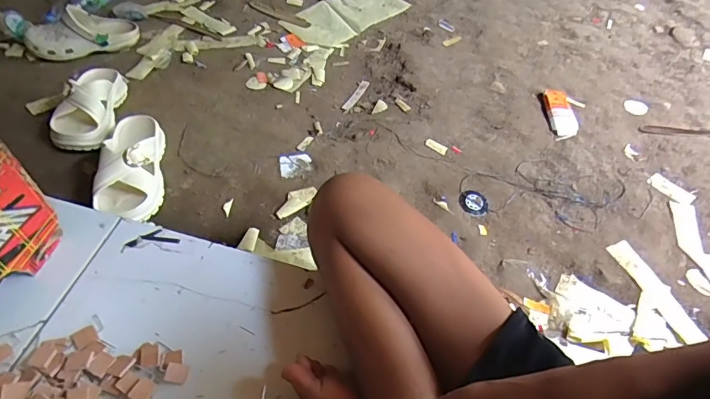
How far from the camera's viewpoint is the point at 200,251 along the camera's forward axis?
61.7 centimetres

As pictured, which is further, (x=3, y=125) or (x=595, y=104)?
(x=595, y=104)

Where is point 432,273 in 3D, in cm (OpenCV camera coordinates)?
(8.1, 7.8, 48.2)

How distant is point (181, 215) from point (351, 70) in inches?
22.61

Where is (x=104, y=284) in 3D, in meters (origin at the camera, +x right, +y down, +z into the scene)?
(-0.316, 0.108, 0.578)

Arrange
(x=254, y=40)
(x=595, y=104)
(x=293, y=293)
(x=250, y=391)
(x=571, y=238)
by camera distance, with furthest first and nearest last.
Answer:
1. (x=254, y=40)
2. (x=595, y=104)
3. (x=571, y=238)
4. (x=293, y=293)
5. (x=250, y=391)

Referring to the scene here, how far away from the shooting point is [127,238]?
0.62 metres

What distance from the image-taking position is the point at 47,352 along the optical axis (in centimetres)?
51.2

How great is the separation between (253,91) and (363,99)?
0.26m

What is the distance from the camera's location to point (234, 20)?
48.77 inches

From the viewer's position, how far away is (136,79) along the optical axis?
1.05 m

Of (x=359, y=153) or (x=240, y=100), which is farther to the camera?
(x=240, y=100)

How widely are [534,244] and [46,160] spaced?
0.88 meters

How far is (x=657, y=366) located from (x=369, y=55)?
3.277 ft

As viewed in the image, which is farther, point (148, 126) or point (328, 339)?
point (148, 126)

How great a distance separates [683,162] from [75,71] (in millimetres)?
1339

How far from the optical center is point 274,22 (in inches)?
48.46

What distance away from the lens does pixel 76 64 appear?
3.521ft

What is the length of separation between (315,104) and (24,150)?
0.57 metres

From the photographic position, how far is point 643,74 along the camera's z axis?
110.2 centimetres

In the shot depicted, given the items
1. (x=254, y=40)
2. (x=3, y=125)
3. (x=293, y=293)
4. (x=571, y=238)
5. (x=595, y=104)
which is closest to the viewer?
(x=293, y=293)

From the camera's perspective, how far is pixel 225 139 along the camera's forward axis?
0.92 m

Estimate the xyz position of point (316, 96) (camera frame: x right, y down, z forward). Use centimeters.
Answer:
(-8.9, -24.0, 106.9)
